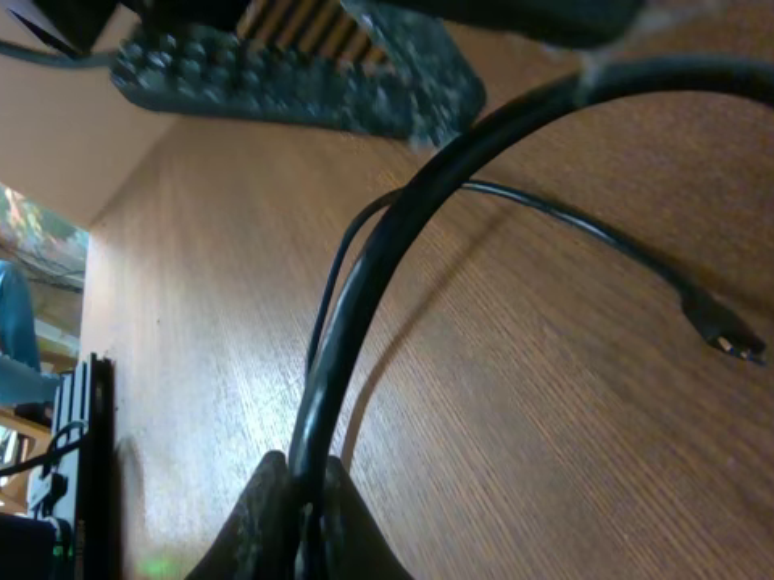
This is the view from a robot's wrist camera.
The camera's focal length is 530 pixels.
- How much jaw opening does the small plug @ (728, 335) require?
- 1.4 centimeters
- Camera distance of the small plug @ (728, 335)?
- 17.9 centimeters
